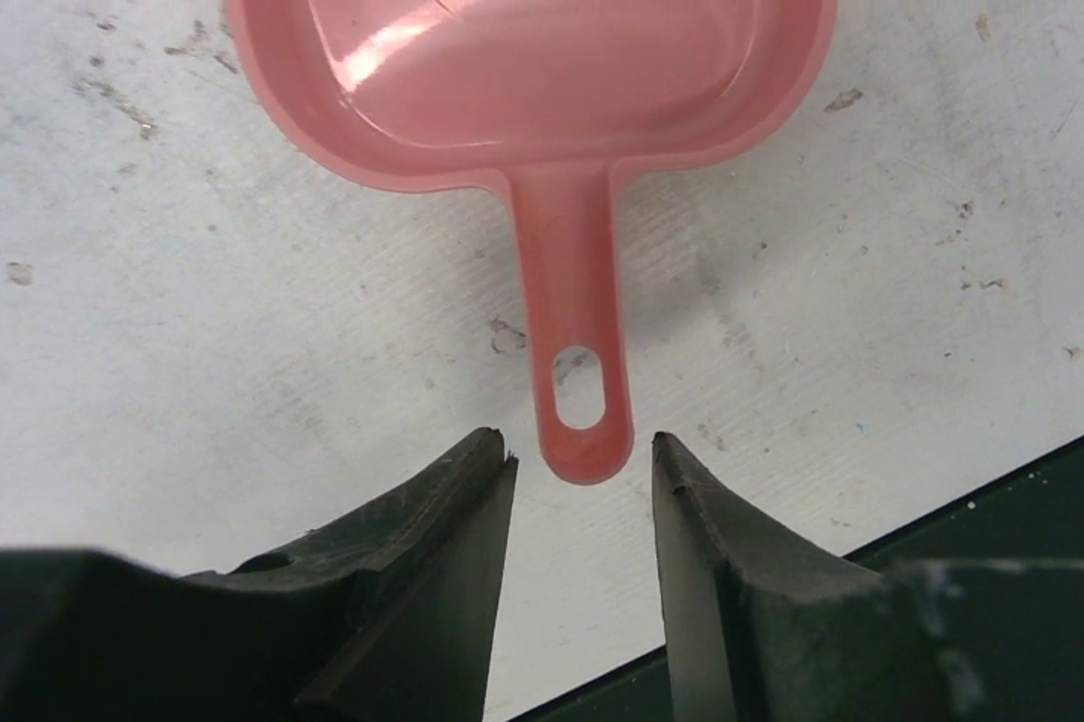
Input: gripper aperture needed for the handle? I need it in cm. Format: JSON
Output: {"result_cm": 2.4}
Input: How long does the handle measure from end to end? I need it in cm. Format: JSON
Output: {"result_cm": 8.0}
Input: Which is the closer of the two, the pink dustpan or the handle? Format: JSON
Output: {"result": "handle"}
